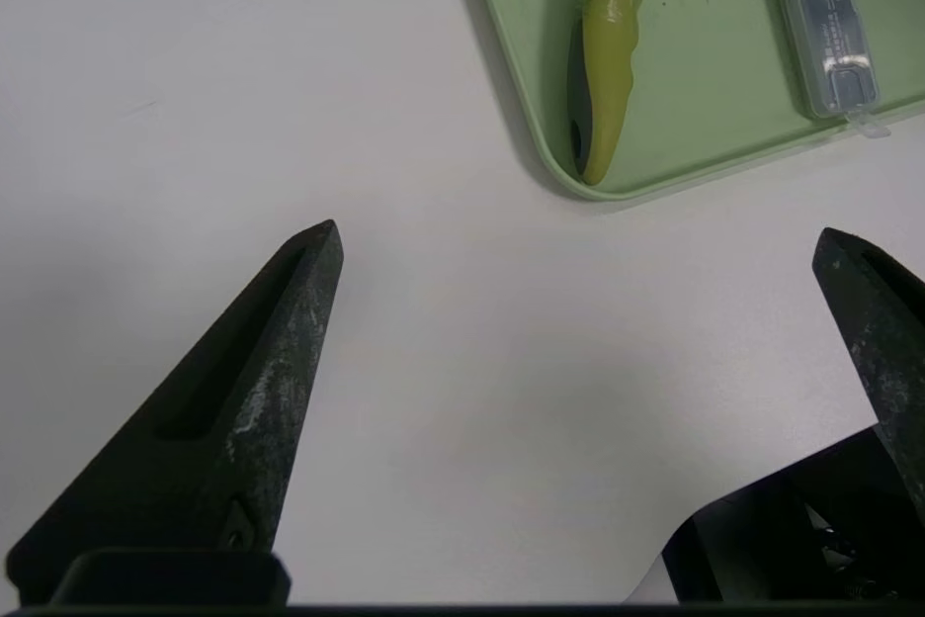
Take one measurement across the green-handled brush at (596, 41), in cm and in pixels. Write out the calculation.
Real size ≈ 2.7 cm
Endpoints: (572, 39), (634, 46)
Size in pixels = sqrt((634 - 572)^2 + (46 - 39)^2) = 62 px
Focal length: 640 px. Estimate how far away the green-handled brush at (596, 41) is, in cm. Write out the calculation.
Depth = focal length * real size / size in pixels = 640 * 2.7 / 62 = 27.9 cm
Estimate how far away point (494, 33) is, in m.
0.289
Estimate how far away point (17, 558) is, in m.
0.062
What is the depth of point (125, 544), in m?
0.063
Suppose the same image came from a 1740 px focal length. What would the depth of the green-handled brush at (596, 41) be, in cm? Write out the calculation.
Depth = focal length * real size / size in pixels = 1740 * 2.7 / 62 = 75.8 cm
